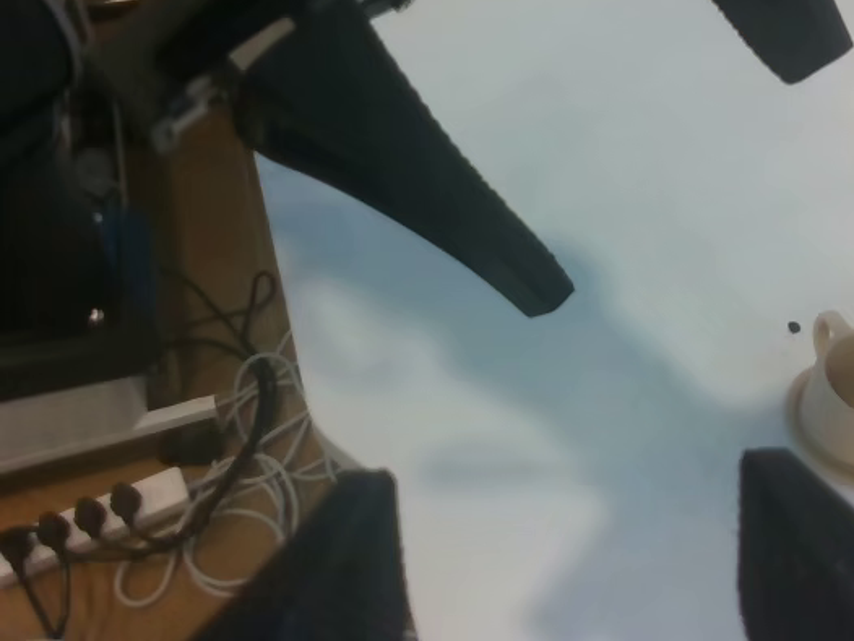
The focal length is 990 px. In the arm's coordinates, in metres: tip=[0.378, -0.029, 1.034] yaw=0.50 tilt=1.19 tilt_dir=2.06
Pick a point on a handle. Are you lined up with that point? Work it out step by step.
Handle: at (832, 325)
Spot straight below the gripper: below the image
Gap right in the image: about 0.172 m
Gap up in the image: about 0.258 m
Image right, in the arm's axes = (cos(yaw), sin(yaw)) = (cos(0.50), sin(0.50)) = (0.878, 0.479)
Image up, in the arm's axes = (-sin(yaw), cos(yaw)) = (-0.479, 0.878)
Move = gap right * image right + gap up * image up = 0.172 * (0.878, 0.479) + 0.258 * (-0.479, 0.878) = (0.027, 0.309) m
Target = tip + move = (0.378, -0.029) + (0.027, 0.309) = (0.405, 0.280) m
Length of the move = sqrt(0.027^2 + 0.309^2) = 0.310 m
Lined up (within 0.02 m)? 0.310 >= 0.02, so no
